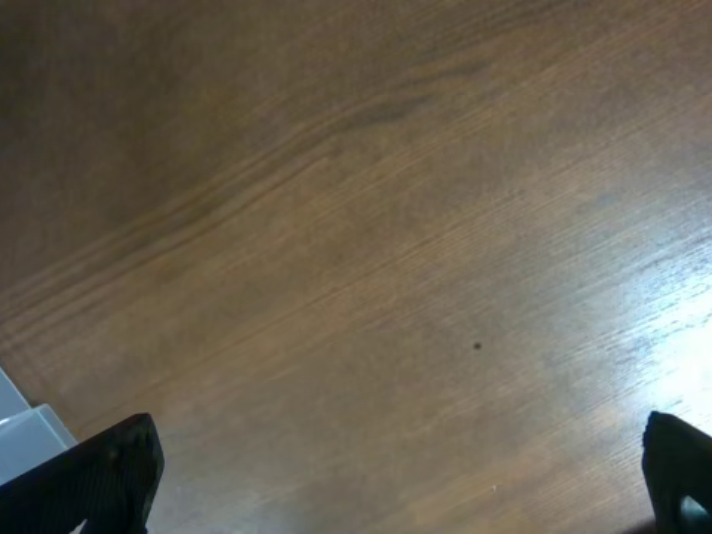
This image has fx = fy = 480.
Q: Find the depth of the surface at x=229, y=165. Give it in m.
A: about 0.303 m
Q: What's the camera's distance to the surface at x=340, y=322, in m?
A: about 0.311 m
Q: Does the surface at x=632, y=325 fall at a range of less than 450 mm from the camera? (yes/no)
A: yes
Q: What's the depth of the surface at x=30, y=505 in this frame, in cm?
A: about 7.0 cm
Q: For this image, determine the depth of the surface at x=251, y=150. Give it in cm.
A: about 30.0 cm
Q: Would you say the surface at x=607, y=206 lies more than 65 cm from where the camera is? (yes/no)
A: no
